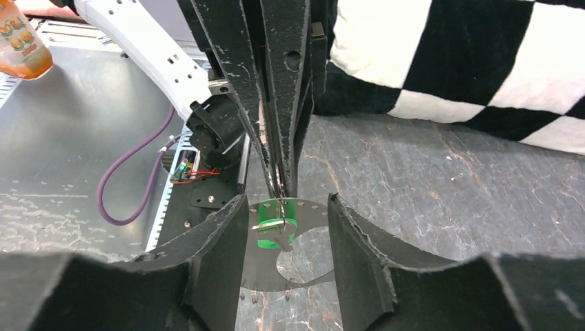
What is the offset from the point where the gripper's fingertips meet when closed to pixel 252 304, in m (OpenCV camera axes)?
(-0.051, 0.174, 0.262)

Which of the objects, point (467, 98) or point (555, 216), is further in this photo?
point (555, 216)

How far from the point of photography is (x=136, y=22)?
37.6cm

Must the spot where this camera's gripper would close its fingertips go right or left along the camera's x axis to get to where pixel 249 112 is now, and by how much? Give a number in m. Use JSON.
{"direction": "left", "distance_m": 0.019}

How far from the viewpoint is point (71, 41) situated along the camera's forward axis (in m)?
0.656

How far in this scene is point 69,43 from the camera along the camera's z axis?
2.139 ft

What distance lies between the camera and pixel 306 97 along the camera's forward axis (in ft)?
0.634

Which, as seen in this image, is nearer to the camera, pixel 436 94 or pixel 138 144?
pixel 436 94

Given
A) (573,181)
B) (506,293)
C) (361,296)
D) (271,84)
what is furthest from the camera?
(573,181)

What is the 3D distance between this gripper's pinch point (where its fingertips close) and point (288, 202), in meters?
0.015

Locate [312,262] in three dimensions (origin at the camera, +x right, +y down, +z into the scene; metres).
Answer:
(0.032, 0.144, 0.448)

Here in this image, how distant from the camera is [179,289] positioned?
5.8 cm

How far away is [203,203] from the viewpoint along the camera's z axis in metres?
0.473

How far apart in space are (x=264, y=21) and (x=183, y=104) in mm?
296

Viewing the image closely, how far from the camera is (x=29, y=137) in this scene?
1.702ft

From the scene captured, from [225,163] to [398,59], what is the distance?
1.048 feet

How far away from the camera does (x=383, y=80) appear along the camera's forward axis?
487 mm

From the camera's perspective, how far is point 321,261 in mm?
450

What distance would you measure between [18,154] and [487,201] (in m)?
0.816

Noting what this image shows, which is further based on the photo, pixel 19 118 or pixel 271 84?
pixel 19 118

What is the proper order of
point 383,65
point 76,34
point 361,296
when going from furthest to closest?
point 76,34, point 383,65, point 361,296

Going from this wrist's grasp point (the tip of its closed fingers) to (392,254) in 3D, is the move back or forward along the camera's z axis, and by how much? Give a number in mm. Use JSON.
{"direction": "back", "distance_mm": 74}

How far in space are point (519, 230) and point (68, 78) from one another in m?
0.893

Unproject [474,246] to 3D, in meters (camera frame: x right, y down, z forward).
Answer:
(0.298, 0.130, 0.482)

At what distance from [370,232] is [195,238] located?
2.13 inches

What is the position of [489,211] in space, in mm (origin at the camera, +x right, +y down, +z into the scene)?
(348, 79, 519)

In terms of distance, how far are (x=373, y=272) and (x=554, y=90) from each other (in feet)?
1.956
